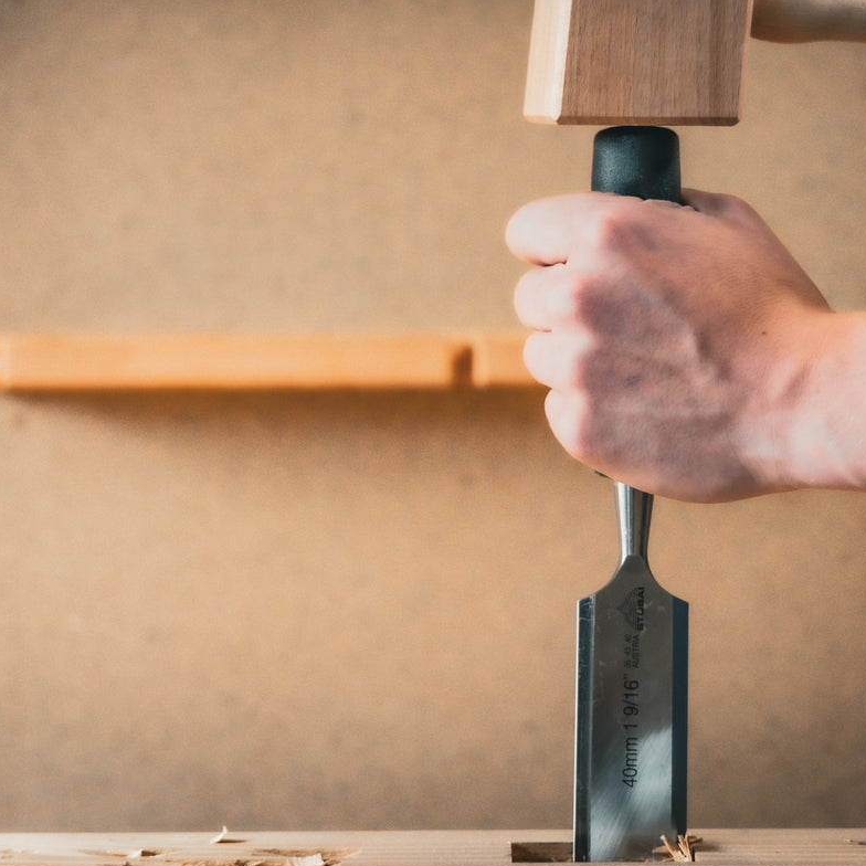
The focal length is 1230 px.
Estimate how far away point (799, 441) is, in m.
0.401
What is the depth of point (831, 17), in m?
0.415
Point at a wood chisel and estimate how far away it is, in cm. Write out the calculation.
Position in the image: (629, 620)
Edge pixels: (629, 856), (641, 128)
Size in pixels = √((641 − 629)² + (856 − 128)²) = 728 px
True size ≈ 26.3 cm
Depth = focal length × true size ÷ size in pixels = 1230 × 26.3 ÷ 728 = 44.4 cm
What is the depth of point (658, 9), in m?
0.401
